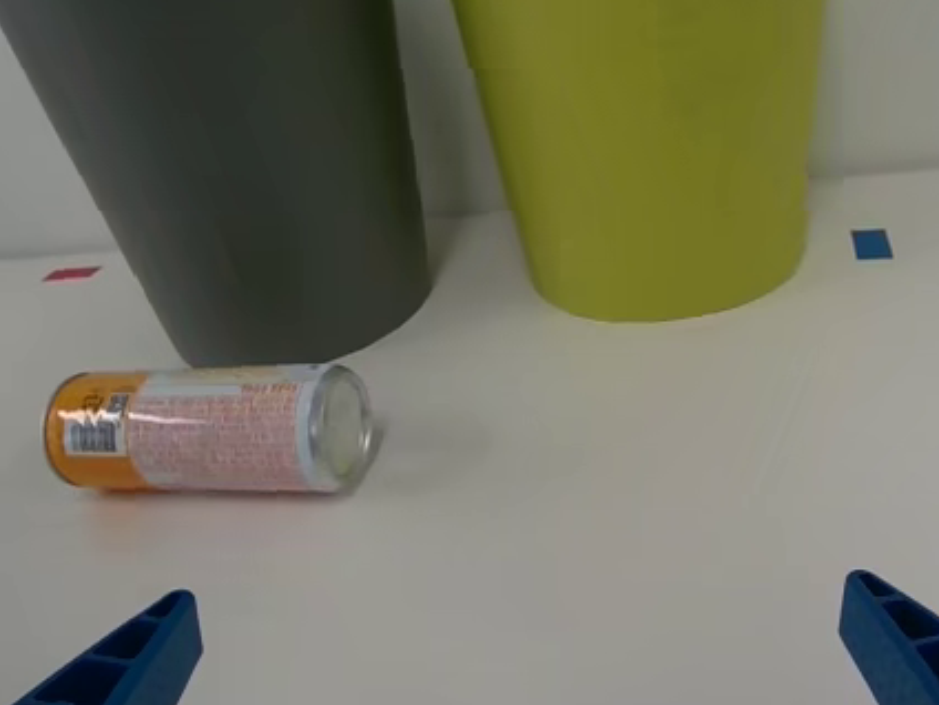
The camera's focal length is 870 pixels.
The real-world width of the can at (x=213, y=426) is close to 5 centimeters.
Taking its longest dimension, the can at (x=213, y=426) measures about 14 centimeters.
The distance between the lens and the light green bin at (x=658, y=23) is 36 centimeters.
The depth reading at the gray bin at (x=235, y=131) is 39 centimeters.
